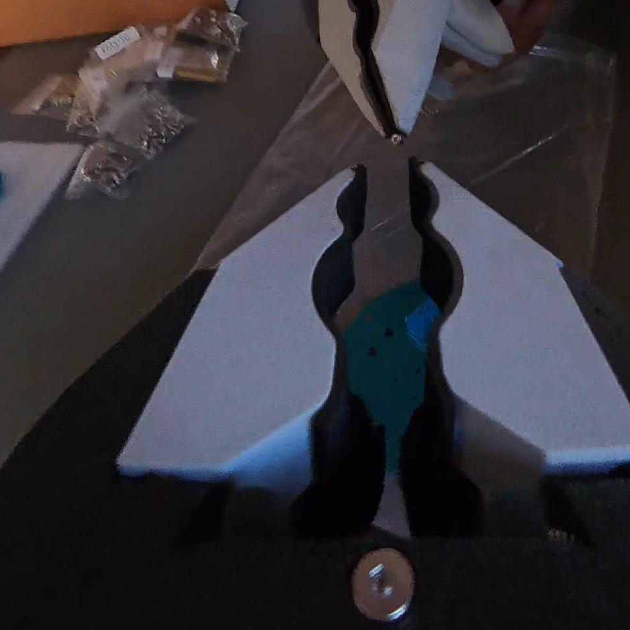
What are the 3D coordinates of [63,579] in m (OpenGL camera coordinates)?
(-0.024, -0.025, -0.064)

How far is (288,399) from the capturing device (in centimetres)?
7.6

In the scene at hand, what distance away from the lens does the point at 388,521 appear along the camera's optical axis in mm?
194

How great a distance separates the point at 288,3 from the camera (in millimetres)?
361

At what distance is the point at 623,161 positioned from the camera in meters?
0.22

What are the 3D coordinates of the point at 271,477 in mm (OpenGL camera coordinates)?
(-4, -19, -73)

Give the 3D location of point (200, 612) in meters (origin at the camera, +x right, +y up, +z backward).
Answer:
(-0.009, -0.025, -0.056)

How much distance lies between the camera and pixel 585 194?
222 mm

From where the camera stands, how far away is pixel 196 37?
1.149 ft

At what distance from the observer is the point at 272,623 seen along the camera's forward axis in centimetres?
5.4

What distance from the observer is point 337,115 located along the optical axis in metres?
0.29

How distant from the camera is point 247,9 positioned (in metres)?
0.37
